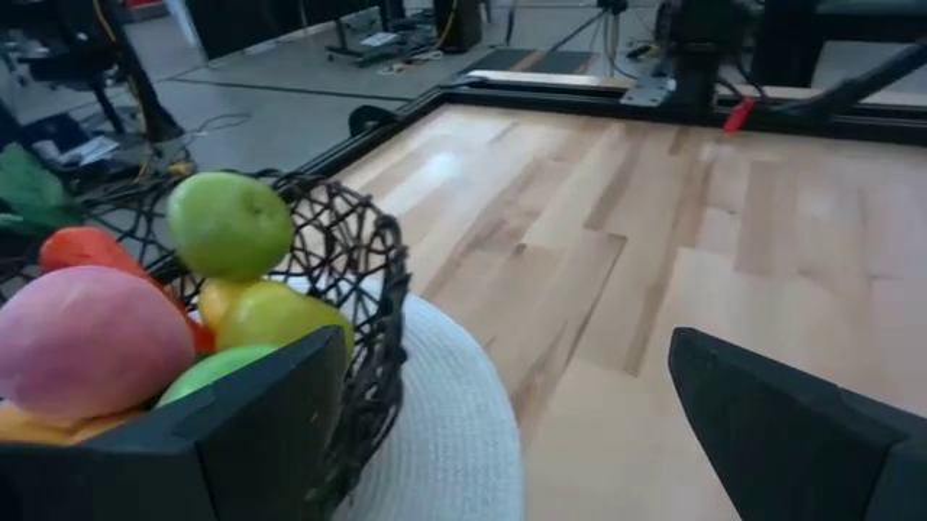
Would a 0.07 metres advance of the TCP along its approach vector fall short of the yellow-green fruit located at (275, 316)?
yep
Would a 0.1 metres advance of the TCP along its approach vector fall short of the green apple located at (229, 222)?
yep
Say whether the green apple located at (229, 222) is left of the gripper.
yep
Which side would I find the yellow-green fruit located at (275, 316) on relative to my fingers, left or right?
That's left.
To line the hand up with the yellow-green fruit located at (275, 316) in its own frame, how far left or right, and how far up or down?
It's 0.129 metres left and 0.072 metres down.
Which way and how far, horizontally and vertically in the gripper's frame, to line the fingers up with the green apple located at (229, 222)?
The gripper should go 0.172 metres left and 0.025 metres down.
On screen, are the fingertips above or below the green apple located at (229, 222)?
The fingertips appear below the green apple located at (229, 222) in the photo.
